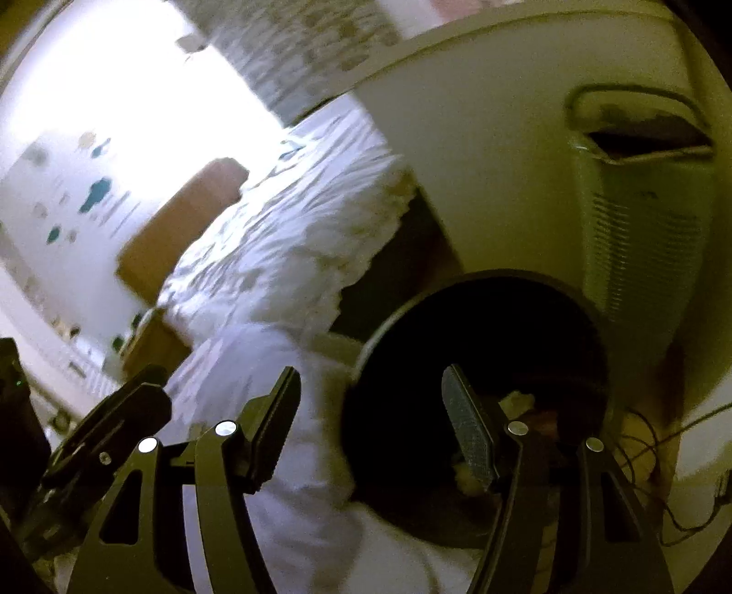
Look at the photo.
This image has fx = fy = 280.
### Judging by depth only, is the surface at (570, 227) nearer to the viewer than the surface at (178, 432)? Write 1 for yes and 0 for no.
0

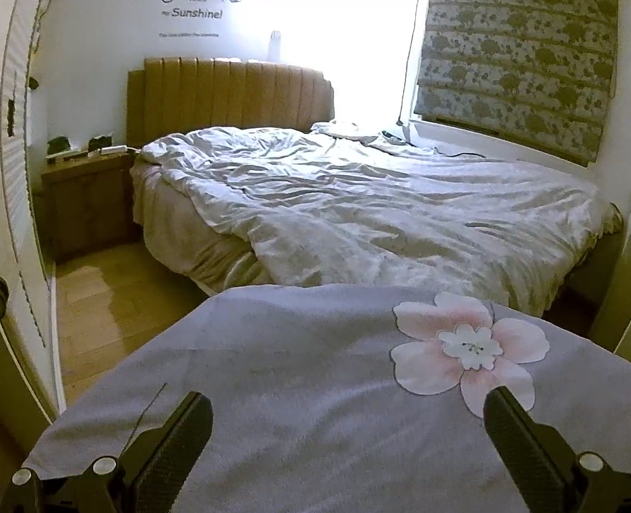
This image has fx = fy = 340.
### Judging by depth only, is the surface at (339, 150) nearer to the viewer than the surface at (523, 236)? Write 1 for yes and 0 for no.
0

